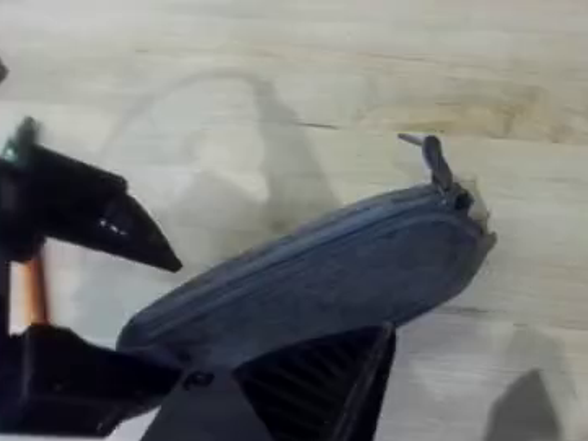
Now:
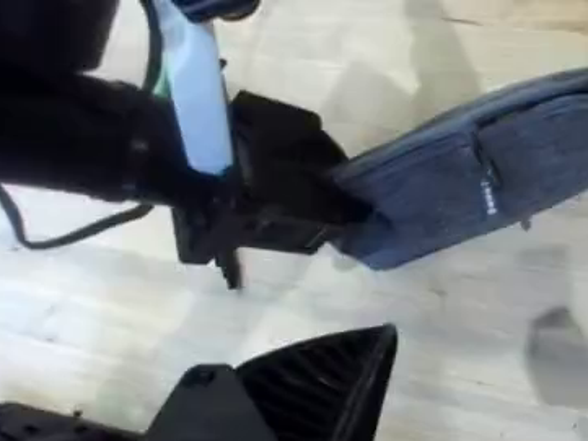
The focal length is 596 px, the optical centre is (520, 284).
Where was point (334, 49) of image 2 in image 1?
[186, 155]
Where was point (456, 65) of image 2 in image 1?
[310, 167]
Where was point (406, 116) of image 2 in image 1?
[255, 219]
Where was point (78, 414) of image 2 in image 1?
out of view
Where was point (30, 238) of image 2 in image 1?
out of view
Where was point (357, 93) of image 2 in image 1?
[207, 197]
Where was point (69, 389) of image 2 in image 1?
out of view
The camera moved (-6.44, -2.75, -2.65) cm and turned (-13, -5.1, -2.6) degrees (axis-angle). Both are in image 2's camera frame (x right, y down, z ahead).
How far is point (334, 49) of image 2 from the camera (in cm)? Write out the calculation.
In image 1: (186, 155)
Lens distortion: small
Corrected for the turn = (186, 155) rotated by (13, 5.1, 2.6) degrees = (239, -2)
Disparity in x = 239 - 334 = -95 px
Pixels from centre = 239 - 520 = -281 px
Depth = (focal length * move right - pixels from centre * move ahead) / disparity = (596 * (-6.44) - (-281) * (-2.65)) / (-95) = (-3838.24 - 744.65) / (-95) = -4582.89 / (-95) = 48.2 cm
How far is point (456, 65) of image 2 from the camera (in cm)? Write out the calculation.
In image 1: (310, 167)
Lens distortion: small
Corrected for the turn = (310, 167) rotated by (13, 5.1, 2.6) degrees = (364, 14)
Disparity in x = 364 - 456 = -92 px
Pixels from centre = 364 - 520 = -156 px
Depth = (focal length * move right - pixels from centre * move ahead) / disparity = (596 * (-6.44) - (-156) * (-2.65)) / (-92) = (-3838.24 - 413.4) / (-92) = -4251.64 / (-92) = 46.2 cm
